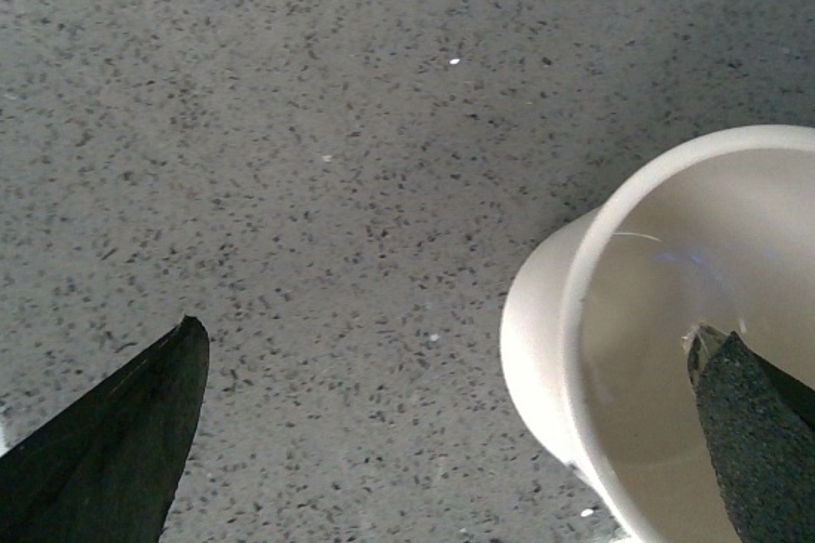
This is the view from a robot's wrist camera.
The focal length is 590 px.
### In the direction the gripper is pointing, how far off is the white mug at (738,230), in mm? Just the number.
67

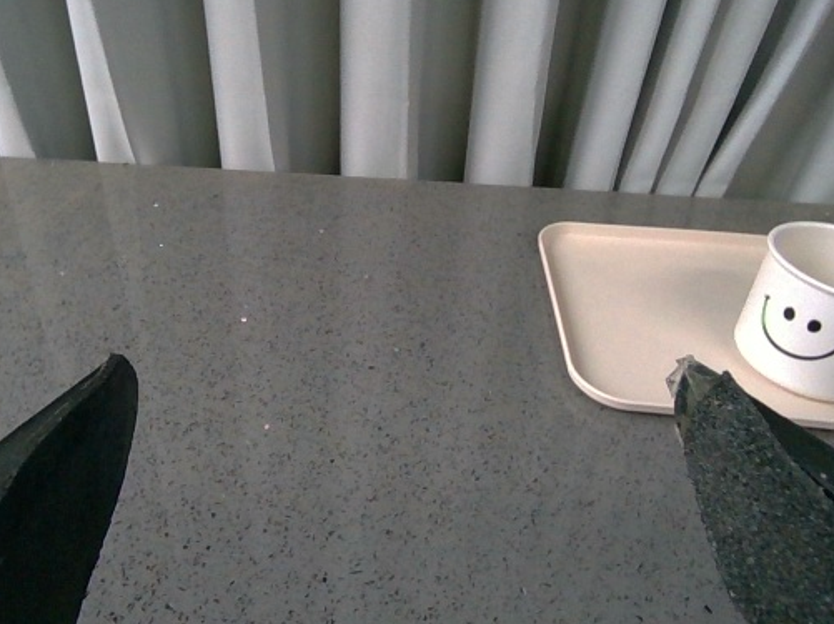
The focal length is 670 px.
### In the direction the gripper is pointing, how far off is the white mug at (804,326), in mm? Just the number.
242

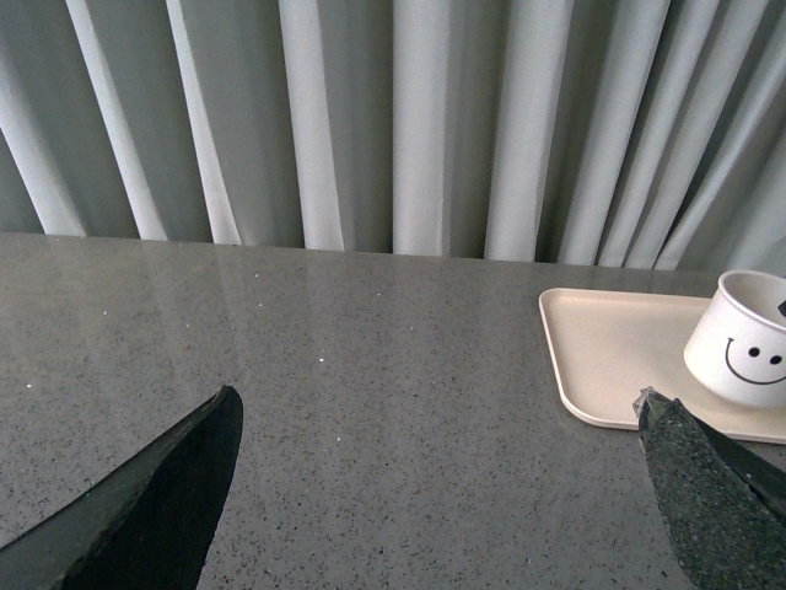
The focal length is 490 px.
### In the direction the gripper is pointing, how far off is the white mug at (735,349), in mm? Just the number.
246

